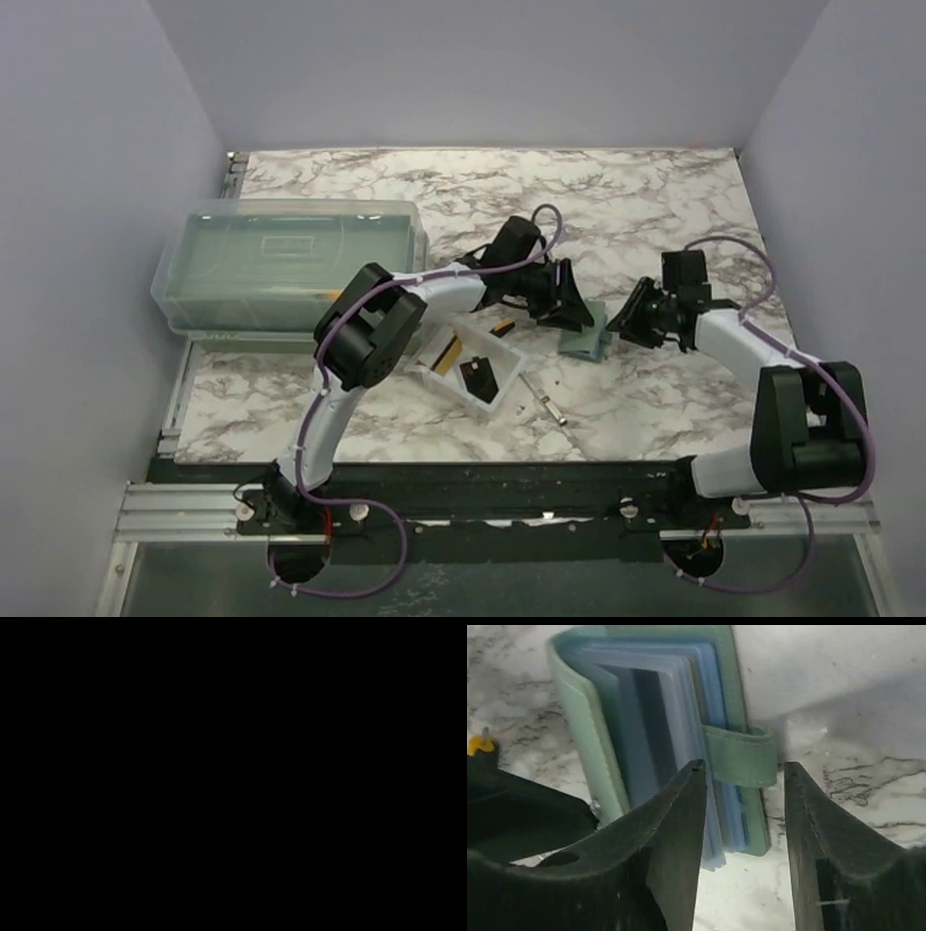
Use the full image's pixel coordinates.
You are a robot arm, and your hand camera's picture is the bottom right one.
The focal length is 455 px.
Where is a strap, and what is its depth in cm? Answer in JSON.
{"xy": [744, 748], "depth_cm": 16.5}
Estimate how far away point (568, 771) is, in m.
0.240
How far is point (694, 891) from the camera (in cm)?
13.8
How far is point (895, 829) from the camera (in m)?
0.166
